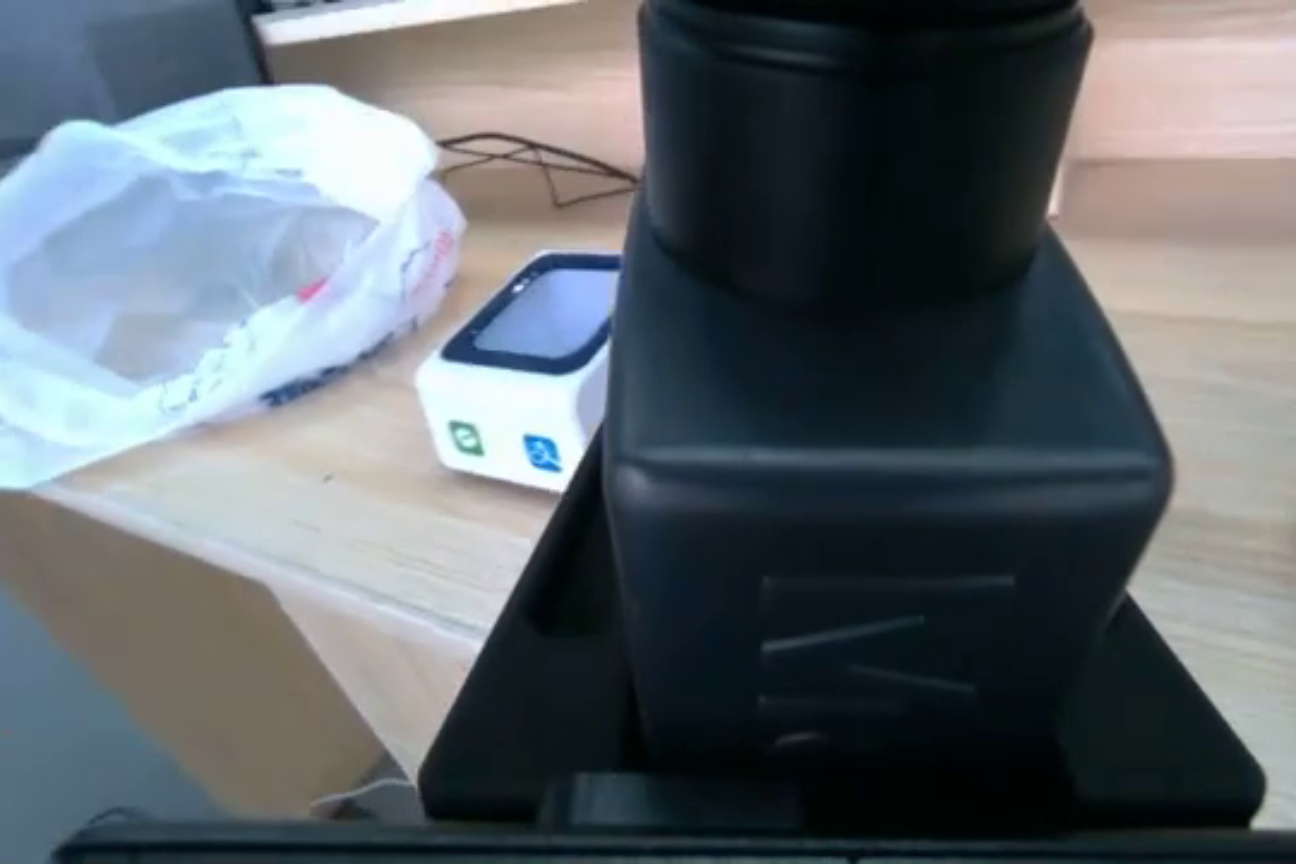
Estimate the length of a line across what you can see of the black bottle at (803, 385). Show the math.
Physical span ≈ 4.0 cm
Edge pixels: (610, 385), (1138, 385)
Span in the image = 1138 - 610 = 528 px
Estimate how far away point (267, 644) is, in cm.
116.0
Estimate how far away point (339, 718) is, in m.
1.292
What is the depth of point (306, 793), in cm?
129.9
